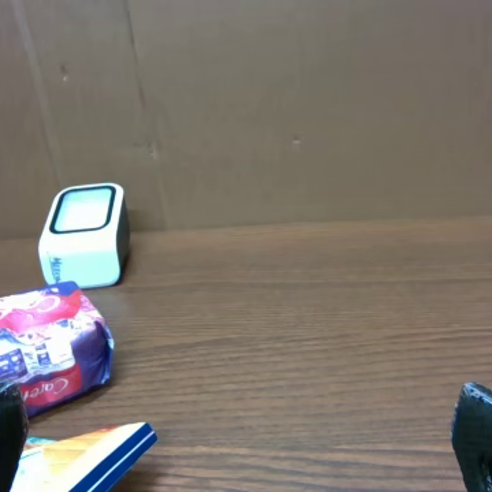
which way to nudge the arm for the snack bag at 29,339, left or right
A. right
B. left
B.
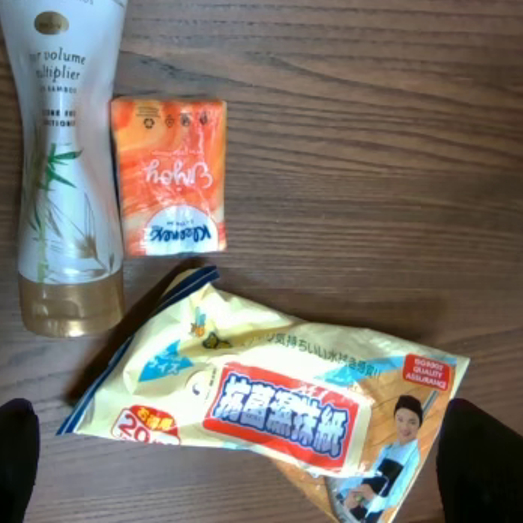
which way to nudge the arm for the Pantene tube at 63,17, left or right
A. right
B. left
B.
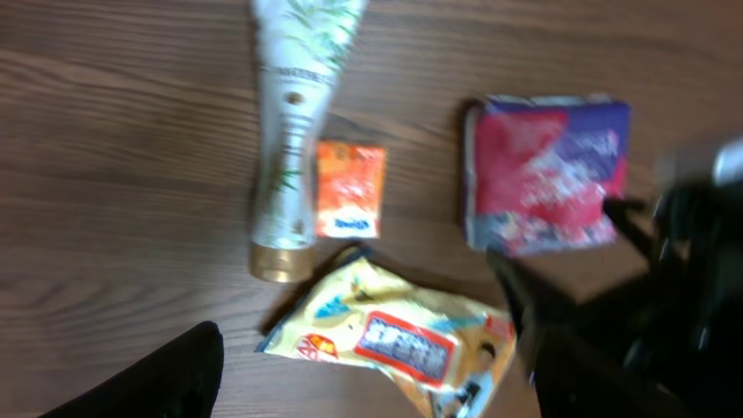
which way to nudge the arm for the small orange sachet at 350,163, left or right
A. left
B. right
A.
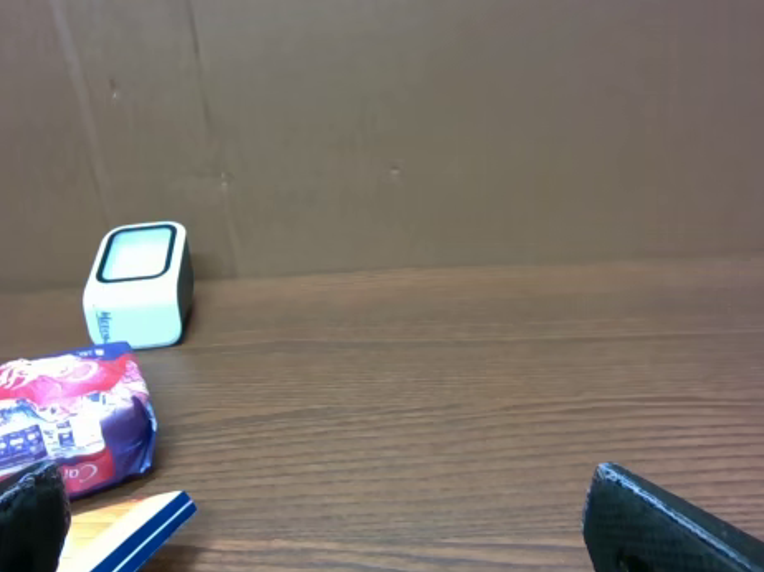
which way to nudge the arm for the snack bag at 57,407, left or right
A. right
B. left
B.
